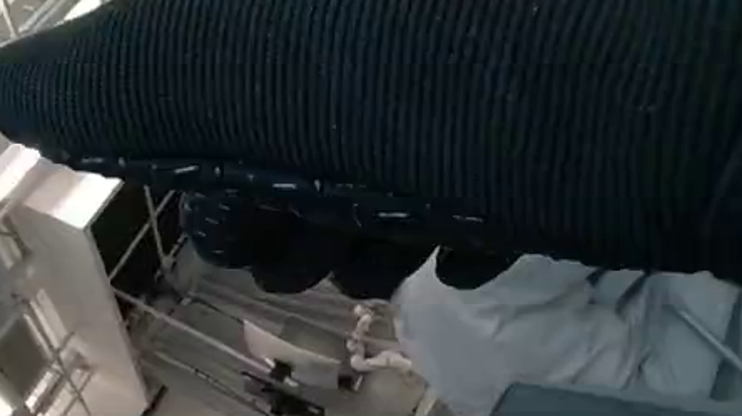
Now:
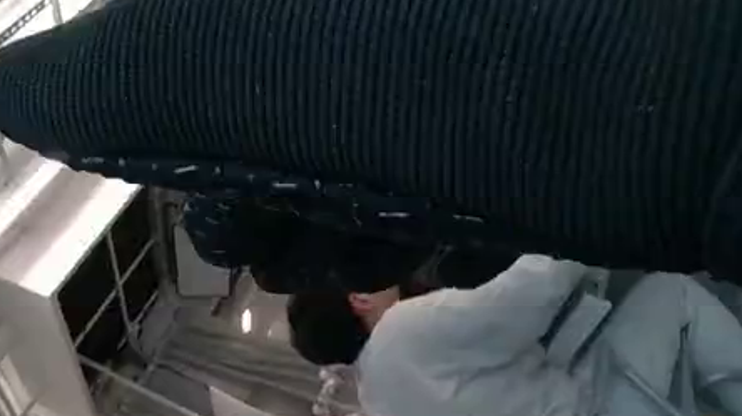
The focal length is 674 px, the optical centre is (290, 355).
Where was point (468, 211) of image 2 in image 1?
on the gripper
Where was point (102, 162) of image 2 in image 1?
on the gripper
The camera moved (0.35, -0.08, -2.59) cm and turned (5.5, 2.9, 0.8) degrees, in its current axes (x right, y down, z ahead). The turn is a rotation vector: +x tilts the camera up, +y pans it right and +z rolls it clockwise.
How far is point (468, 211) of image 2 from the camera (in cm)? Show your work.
In image 1: it moves with the camera, so can't triangulate
Depth by eye ≈ 7.0 cm
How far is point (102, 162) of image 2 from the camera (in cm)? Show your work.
In image 1: it moves with the camera, so can't triangulate
Depth by eye ≈ 8.5 cm
